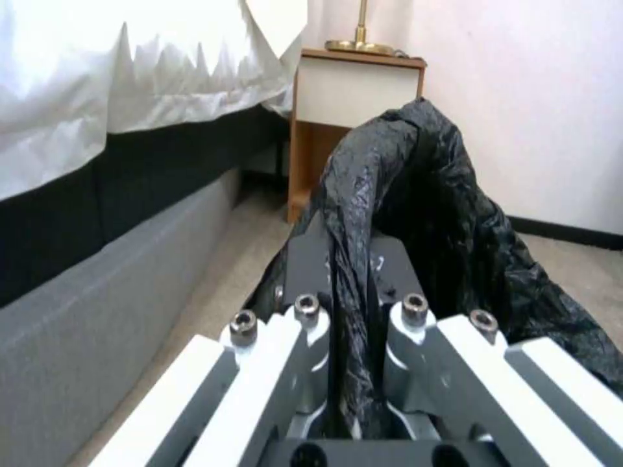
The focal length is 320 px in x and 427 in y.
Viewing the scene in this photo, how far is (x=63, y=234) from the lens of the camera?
0.40 m

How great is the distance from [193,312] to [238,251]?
26.4 centimetres

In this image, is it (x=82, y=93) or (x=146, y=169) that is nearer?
(x=82, y=93)

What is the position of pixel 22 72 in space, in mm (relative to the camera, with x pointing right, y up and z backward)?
(-247, 103, -269)

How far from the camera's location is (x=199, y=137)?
669mm

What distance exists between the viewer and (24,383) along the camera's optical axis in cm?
34.2

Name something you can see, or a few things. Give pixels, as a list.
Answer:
- trash bin (422, 215)

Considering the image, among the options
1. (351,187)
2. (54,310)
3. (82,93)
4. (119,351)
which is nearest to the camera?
(351,187)

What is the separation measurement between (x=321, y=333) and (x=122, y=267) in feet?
1.55

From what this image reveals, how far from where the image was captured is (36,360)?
0.35m

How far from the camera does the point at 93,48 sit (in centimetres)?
32.2

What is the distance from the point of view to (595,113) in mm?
1115

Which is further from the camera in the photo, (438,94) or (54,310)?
(438,94)

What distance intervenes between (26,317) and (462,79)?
1.32m

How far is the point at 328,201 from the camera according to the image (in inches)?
5.05

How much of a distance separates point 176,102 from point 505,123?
1180 mm

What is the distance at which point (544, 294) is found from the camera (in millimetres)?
212

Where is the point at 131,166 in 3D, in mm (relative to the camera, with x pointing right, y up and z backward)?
(-281, 79, -494)
